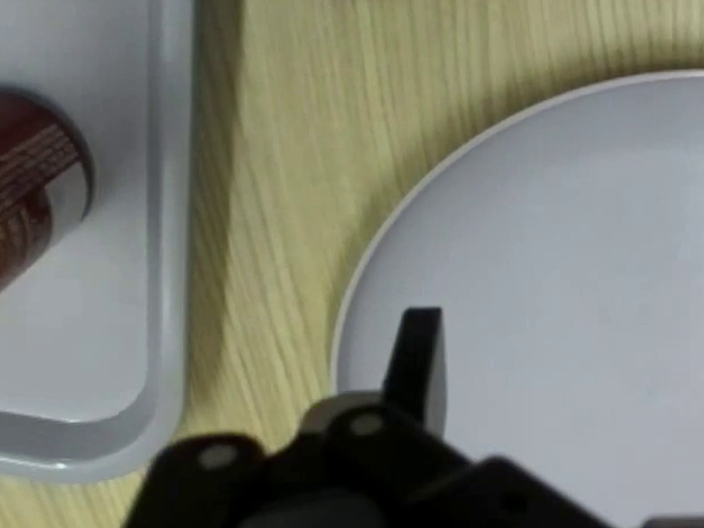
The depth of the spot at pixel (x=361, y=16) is 280 mm.
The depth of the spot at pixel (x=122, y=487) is 399 mm.
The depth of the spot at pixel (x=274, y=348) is 349 mm.
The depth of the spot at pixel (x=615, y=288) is 304 mm.
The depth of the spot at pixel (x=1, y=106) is 297 mm.
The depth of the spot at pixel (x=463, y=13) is 272 mm.
